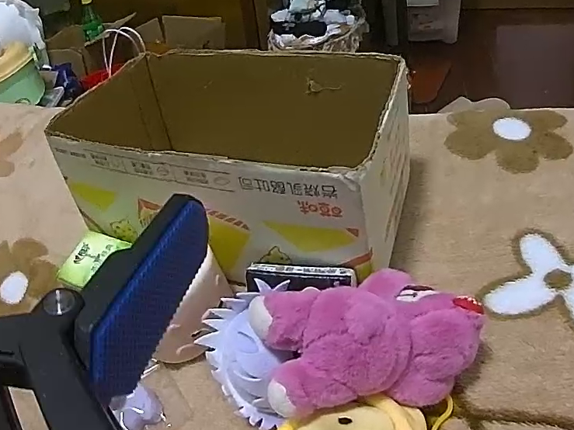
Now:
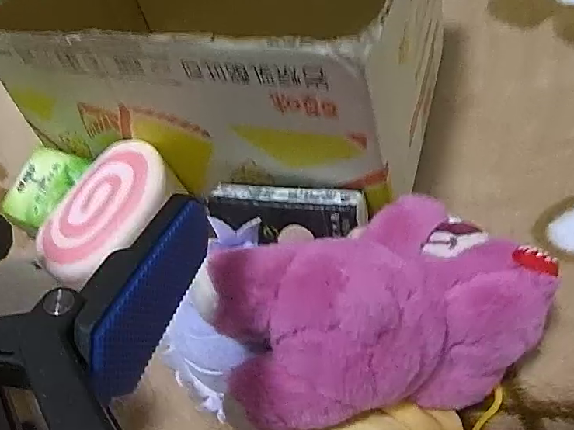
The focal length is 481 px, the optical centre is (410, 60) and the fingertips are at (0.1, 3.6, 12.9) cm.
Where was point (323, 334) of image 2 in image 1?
[338, 336]
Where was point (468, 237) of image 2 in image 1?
[425, 291]
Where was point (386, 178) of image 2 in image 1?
[370, 259]
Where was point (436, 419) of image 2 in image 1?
[406, 411]
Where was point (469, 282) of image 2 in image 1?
[425, 315]
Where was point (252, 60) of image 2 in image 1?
[289, 180]
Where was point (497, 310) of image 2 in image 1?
[443, 331]
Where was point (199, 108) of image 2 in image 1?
[242, 208]
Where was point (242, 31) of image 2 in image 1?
[278, 159]
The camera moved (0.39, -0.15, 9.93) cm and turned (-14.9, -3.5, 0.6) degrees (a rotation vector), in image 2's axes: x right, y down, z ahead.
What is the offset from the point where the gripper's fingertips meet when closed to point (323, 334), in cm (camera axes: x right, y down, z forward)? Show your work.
Same point in image 1: (338, 336)
Lens distortion: too large to triangulate
Depth by eye ≈ 10.7 cm
Right of the camera ≈ -2.2 cm
Down from the camera ≈ 7.0 cm
Offset = (right, down, depth) − fingertips = (-2.2, 7.0, 10.7) − (0.1, 3.6, 12.9) = (-2.3, 3.4, -2.2) cm
If I closed now, would that point be between the fingertips? no
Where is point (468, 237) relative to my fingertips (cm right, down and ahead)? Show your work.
Same point in image 1: (425, 291)
Lens distortion: too large to triangulate
Depth by eye ≈ 15.0 cm
Right of the camera ≈ 1.9 cm
Down from the camera ≈ 5.8 cm
Offset = (right, down, depth) − fingertips = (1.9, 5.8, 15.0) − (0.1, 3.6, 12.9) = (1.8, 2.2, 2.1) cm
If I closed now, would that point be between the fingertips? no
